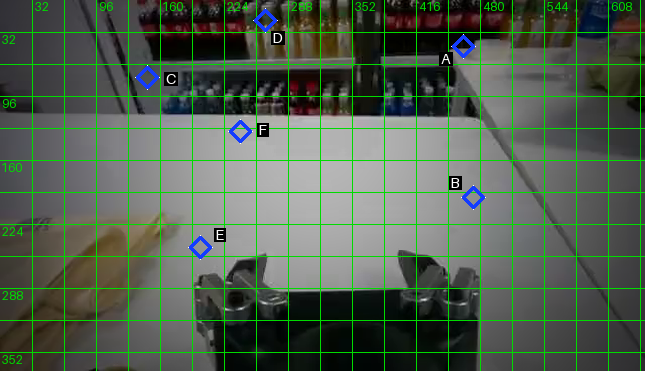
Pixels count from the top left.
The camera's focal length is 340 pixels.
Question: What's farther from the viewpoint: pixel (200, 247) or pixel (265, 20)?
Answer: pixel (265, 20)

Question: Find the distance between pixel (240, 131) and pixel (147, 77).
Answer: 1.244 meters

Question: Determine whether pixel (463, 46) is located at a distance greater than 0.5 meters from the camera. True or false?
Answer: true

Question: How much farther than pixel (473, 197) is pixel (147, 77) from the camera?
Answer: 1.136 meters

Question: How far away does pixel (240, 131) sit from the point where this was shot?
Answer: 0.606 meters

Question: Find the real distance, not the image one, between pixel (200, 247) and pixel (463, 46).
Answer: 1.259 meters

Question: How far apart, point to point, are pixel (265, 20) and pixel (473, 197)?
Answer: 1.155 meters

